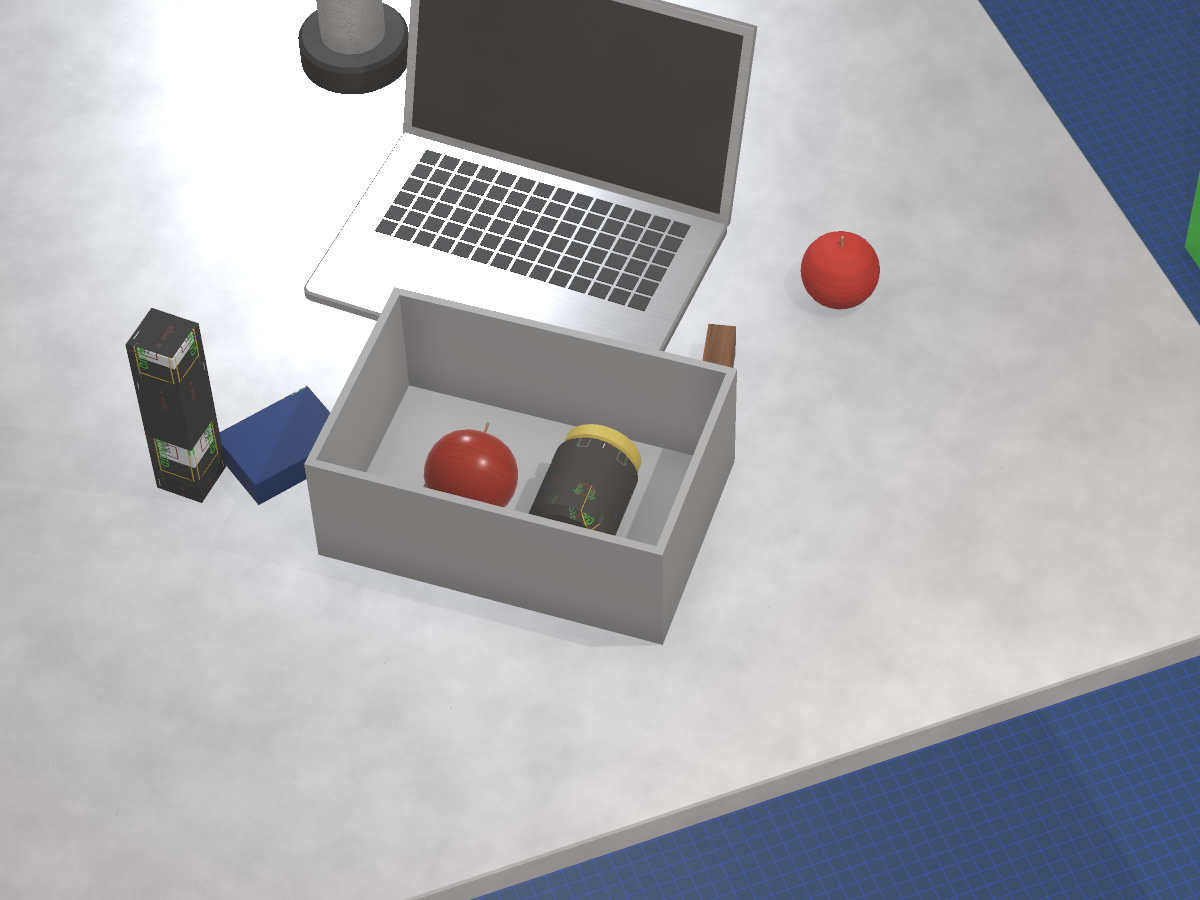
[request] Tell me how far it is between the laptop @ column 554, row 165 and the point at column 720, row 146. Give it in m. Number only.
[reply] 0.17
[request] distance camera the jar @ column 590, row 479
Give it in m. Number only.
[reply] 2.36
[request] How far is it from the box @ column 274, row 444 over to the point at column 314, row 179 (m)? Number only.
[reply] 0.34
[request] How far into the scene is the laptop @ column 554, row 165, counting from the camera (m)? Number only.
[reply] 2.65
